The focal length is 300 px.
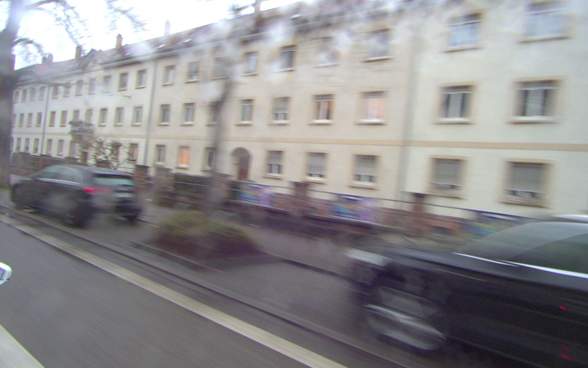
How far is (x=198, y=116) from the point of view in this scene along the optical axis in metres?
21.1

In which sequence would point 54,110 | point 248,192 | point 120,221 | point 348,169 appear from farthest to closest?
1. point 54,110
2. point 348,169
3. point 248,192
4. point 120,221

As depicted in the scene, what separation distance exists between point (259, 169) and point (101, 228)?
11.0 metres

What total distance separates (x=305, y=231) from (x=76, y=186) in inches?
242

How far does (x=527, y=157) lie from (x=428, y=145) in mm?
3535

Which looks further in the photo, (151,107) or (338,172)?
(151,107)

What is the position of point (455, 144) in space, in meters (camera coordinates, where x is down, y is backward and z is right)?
(-1.93, -12.74, 6.77)

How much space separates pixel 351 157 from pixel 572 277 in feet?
41.7

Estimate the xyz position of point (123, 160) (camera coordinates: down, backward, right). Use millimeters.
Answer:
(-2594, -25693, -14607)

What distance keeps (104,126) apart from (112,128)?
166 centimetres

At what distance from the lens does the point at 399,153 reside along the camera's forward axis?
13896 millimetres

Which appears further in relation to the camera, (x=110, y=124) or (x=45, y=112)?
(x=45, y=112)

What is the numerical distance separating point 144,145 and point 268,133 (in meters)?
12.3

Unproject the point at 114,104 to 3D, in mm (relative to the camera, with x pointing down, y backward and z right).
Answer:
(-7518, -26861, -16023)

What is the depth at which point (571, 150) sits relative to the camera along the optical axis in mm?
10805

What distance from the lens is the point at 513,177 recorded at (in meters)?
11.8

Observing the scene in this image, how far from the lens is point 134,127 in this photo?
81.8 feet

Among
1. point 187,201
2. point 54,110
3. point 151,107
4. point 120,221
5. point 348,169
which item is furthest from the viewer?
point 54,110

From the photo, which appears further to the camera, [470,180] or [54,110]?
[54,110]

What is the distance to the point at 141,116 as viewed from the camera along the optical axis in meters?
24.6

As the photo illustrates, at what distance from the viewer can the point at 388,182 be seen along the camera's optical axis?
14.1 m

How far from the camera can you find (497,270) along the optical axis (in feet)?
9.67

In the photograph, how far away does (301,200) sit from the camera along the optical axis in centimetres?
952
